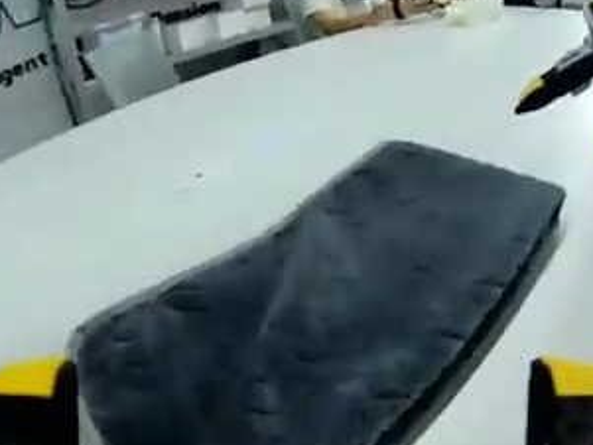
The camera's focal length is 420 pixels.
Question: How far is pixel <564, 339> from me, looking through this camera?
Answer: About 21.2 centimetres

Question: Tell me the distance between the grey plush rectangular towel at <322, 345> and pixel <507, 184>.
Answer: About 20.0 centimetres

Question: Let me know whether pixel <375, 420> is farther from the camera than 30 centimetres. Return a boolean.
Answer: False

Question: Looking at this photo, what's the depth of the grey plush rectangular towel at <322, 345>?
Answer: About 21.5 centimetres

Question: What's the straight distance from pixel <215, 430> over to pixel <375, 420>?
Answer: About 7.6 centimetres

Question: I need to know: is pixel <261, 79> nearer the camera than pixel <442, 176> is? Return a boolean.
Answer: False

